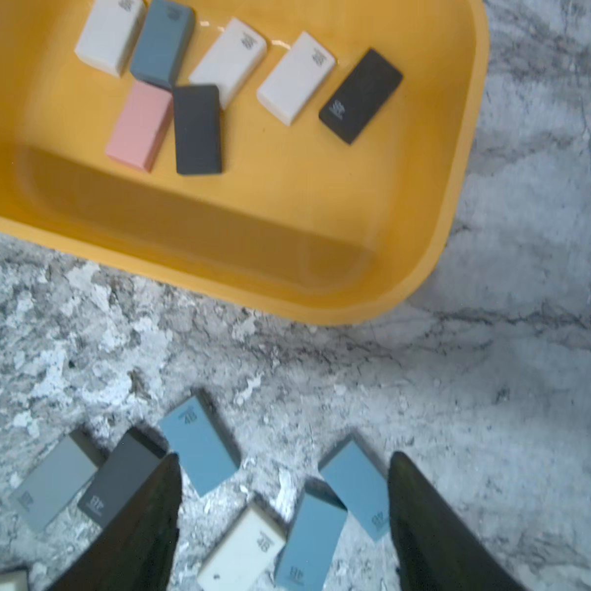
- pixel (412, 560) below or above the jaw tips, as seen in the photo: below
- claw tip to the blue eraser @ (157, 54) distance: 21.8 centimetres
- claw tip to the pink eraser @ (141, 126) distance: 18.9 centimetres
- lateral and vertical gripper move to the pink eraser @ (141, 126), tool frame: left: 8.6 centimetres / up: 8.0 centimetres
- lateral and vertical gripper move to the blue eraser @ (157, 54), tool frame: left: 7.7 centimetres / up: 11.5 centimetres
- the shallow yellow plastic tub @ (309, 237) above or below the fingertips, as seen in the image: above
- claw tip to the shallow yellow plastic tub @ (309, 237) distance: 13.0 centimetres
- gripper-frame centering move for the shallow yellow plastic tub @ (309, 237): right: 1.2 centimetres / up: 2.5 centimetres
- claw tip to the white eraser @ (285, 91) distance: 18.5 centimetres
